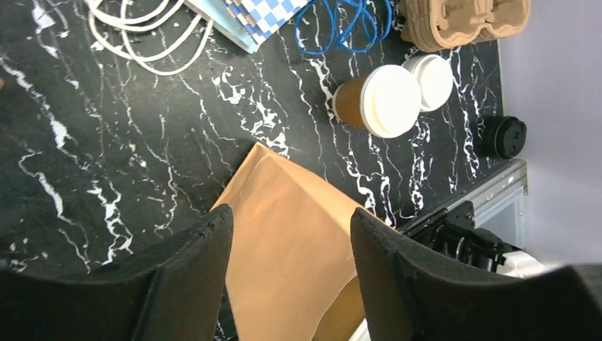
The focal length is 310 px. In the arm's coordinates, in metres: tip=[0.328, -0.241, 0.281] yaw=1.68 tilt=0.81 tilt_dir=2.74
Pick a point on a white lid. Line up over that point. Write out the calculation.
White lid: pixel (390, 101)
Going straight down, the gripper lands at: (196, 152)
Offset right in the picture ~ 0.213 m
Offset up in the picture ~ 0.062 m
Picture right, in the arm's axes = (cos(yaw), sin(yaw)) = (cos(1.68), sin(1.68)) = (-0.109, 0.994)
Picture up, in the arm's axes = (-sin(yaw), cos(yaw)) = (-0.994, -0.109)
Move = offset right * picture right + offset up * picture up = 0.213 * (-0.109, 0.994) + 0.062 * (-0.994, -0.109) = (-0.085, 0.205) m
New position = tip + move = (0.328, -0.241) + (-0.085, 0.205) = (0.243, -0.036) m
Distance to move = sqrt((-0.085)**2 + 0.205**2) = 0.222 m
Lined up to begin with (within 0.02 m)? 0.222 >= 0.02, so no
